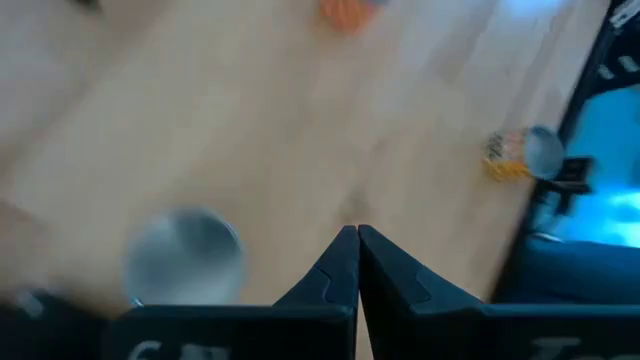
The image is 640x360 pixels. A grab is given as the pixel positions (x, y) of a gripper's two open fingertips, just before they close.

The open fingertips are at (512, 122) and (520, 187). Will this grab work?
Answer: Yes

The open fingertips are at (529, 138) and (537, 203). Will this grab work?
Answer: No

